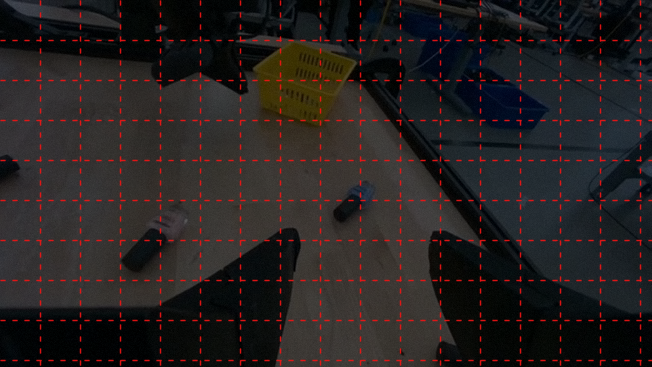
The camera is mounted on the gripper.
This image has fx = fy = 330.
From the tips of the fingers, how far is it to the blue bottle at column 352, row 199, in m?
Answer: 0.226
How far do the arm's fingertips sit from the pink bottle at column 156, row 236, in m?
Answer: 0.200
